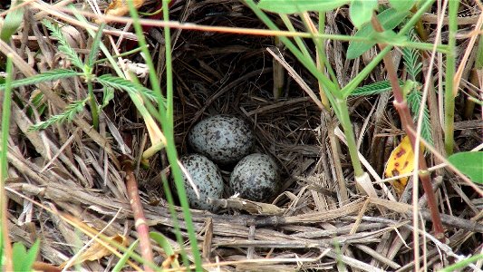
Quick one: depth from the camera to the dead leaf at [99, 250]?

Around 26.0 cm.

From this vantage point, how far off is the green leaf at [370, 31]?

Around 24.5 cm.

